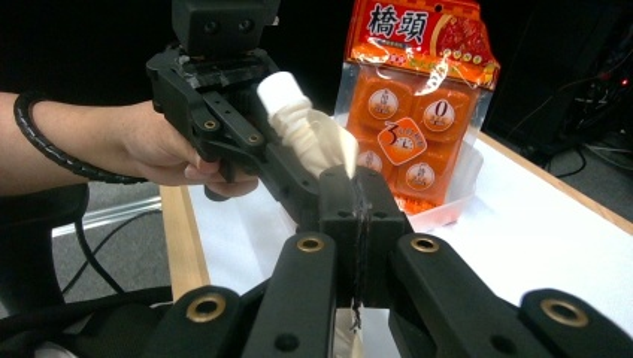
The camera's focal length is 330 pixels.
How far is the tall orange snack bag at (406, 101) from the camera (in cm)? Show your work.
Physical size ≈ 17.7 cm
Edges: (339, 91), (484, 114)
Apparent size = √((484 − 339)² + (114 − 91)²) = 147 px
Depth = focal length × physical size / apparent size = 330 × 17.7 / 147 = 39.7 cm
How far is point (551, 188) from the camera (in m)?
0.48
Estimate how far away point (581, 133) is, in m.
1.64
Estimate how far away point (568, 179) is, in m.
1.51
